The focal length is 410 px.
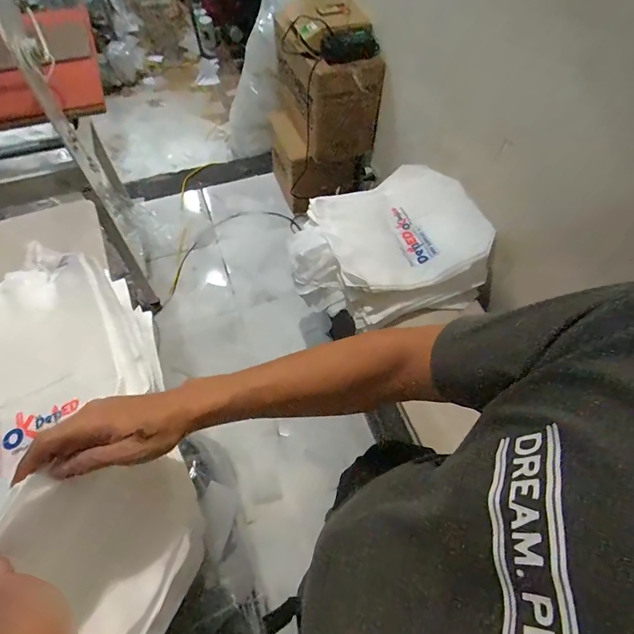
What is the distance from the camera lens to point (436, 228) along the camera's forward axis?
1202 millimetres

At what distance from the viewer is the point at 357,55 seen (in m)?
1.424

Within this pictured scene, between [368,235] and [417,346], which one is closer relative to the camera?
[417,346]

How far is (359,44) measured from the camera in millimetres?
1388

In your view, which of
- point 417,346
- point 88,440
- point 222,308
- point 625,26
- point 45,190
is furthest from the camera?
point 222,308

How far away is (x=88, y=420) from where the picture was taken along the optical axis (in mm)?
354

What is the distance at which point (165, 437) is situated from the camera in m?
0.373

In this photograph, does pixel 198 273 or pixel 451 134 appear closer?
pixel 451 134

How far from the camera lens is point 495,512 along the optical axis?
254mm

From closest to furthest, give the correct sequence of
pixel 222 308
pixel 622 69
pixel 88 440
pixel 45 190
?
pixel 88 440 → pixel 622 69 → pixel 45 190 → pixel 222 308

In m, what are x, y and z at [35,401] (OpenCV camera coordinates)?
(-0.337, 0.101, 0.485)

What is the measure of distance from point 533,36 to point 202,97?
217.2 cm

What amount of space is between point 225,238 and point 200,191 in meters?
0.411

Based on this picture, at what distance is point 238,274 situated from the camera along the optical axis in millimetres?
1774

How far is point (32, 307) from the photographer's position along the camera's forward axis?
54.8 centimetres

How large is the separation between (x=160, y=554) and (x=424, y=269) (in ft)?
3.061

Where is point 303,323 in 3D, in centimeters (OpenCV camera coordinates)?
(-5.5, 2.5, 165.4)

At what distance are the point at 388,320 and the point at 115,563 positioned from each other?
0.874 m

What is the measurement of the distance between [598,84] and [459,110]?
11.60 inches

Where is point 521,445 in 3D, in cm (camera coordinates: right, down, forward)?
(13.5, 8.4, 26.7)

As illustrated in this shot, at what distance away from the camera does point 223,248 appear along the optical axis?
182.2cm

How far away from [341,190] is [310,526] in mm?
1417

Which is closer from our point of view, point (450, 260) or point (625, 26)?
point (625, 26)
